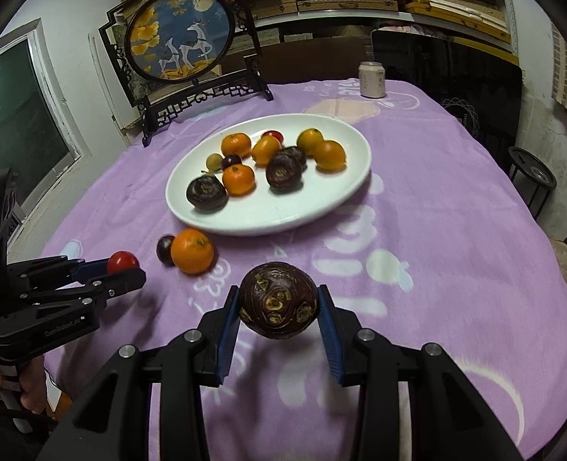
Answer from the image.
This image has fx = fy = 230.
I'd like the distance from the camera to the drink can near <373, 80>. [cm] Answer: 42.5 centimeters.
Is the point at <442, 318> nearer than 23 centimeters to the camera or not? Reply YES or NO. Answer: YES.
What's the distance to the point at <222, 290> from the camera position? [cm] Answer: 19.1 centimeters.
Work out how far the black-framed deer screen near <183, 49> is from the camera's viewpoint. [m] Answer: 0.434 meters.
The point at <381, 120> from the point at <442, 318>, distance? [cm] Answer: 34.4 centimeters.
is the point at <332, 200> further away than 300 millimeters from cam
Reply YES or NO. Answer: NO.
